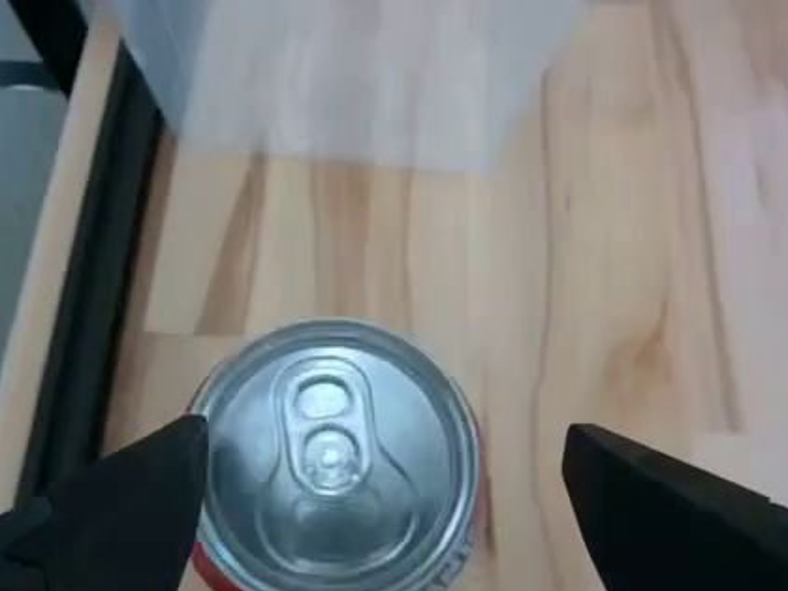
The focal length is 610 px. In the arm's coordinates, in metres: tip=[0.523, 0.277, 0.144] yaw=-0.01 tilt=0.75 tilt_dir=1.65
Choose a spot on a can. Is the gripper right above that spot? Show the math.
Can: at (339, 518)
Where the gripper would land: (391, 454)
Gap right in the image ≈ -0.010 m
Gap up in the image ≈ -0.012 m
Image right, in the arm's axes = (cos(yaw), sin(yaw)) = (cos(-0.01), sin(-0.01)) = (1.000, -0.010)
Image up, in the arm's axes = (-sin(yaw), cos(yaw)) = (0.010, 1.000)
Move = gap right × image right + gap up × image up = -0.010 × (1.000, -0.010) + (-0.012) × (0.010, 1.000) = (-0.010, -0.012) m
Target = tip + move = (0.523, 0.277) + (-0.010, -0.012) = (0.513, 0.265) m
Length of the move = √((-0.010)² + (-0.012)²) = 0.016 m
Lined up (within 0.02 m)? 0.016 < 0.02, so yes
